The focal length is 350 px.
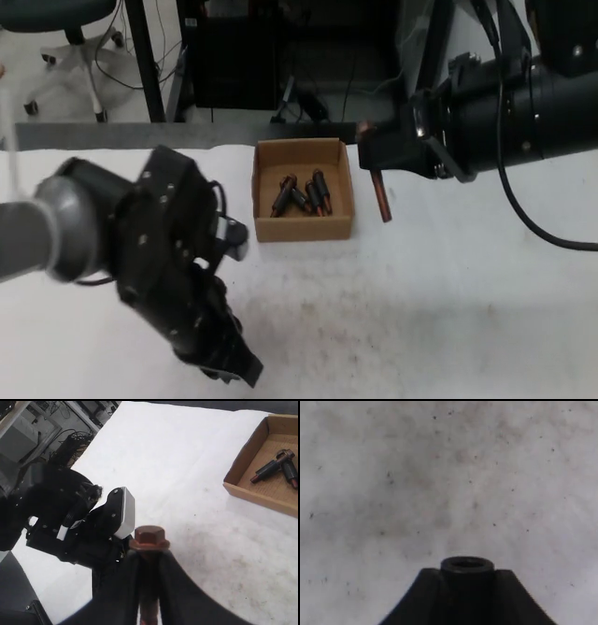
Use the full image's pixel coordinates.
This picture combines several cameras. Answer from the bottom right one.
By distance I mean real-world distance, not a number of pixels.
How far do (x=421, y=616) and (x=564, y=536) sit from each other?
0.103 m

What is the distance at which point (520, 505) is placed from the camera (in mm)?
164

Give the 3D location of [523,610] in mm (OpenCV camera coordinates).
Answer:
(19, 24, 89)

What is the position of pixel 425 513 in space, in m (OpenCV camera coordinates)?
(-0.010, 0.000, 0.156)

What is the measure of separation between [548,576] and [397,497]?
0.080m

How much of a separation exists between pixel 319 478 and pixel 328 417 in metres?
0.026

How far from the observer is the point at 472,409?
0.158 metres

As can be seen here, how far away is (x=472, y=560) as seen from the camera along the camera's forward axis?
0.120m

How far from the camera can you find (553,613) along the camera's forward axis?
0.169 meters

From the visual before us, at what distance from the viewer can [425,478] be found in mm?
155

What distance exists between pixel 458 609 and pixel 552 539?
78mm

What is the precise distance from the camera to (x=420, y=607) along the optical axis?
90mm

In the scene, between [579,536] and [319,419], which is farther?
[579,536]

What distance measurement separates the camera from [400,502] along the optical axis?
0.506ft

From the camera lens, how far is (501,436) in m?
0.161
